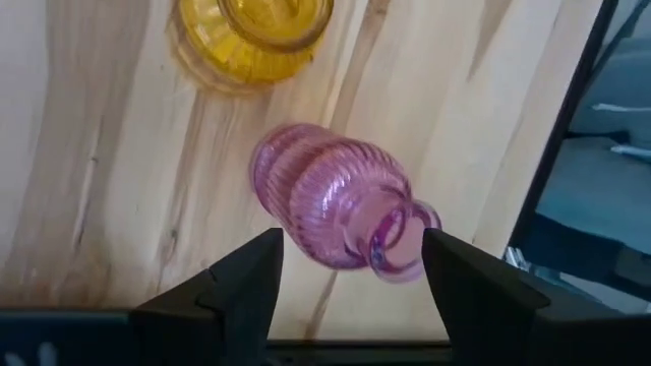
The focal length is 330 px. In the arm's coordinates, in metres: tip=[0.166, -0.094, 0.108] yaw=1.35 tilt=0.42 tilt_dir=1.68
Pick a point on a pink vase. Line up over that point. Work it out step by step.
Pink vase: pixel (341, 207)
Where the gripper would land: (332, 224)
Offset right in the image ~ 0.004 m
Offset up in the image ~ 0.006 m
Image right, in the arm's axes = (cos(yaw), sin(yaw)) = (cos(1.35), sin(1.35)) = (0.219, 0.976)
Image up, in the arm's axes = (-sin(yaw), cos(yaw)) = (-0.976, 0.219)
Move = offset right * image right + offset up * image up = 0.004 * (0.219, 0.976) + 0.006 * (-0.976, 0.219) = (-0.005, 0.005) m
Target = tip + move = (0.166, -0.094) + (-0.005, 0.005) = (0.161, -0.089) m
Length of the move = sqrt((-0.005)**2 + 0.005**2) = 0.007 m
Lined up to begin with (within 0.02 m)? 0.007 < 0.02, so yes
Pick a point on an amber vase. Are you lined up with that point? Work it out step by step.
Amber vase: pixel (252, 37)
Where the gripper would land: (332, 224)
Offset right in the image ~ -0.030 m
Offset up in the image ~ 0.064 m
Image right, in the arm's axes = (cos(yaw), sin(yaw)) = (cos(1.35), sin(1.35)) = (0.219, 0.976)
Image up, in the arm's axes = (-sin(yaw), cos(yaw)) = (-0.976, 0.219)
Move = offset right * image right + offset up * image up = -0.030 * (0.219, 0.976) + 0.064 * (-0.976, 0.219) = (-0.069, -0.015) m
Target = tip + move = (0.166, -0.094) + (-0.069, -0.015) = (0.097, -0.109) m
Length of the move = sqrt((-0.069)**2 + (-0.015)**2) = 0.071 m
Lined up (within 0.02 m)? 0.071 >= 0.02, so no
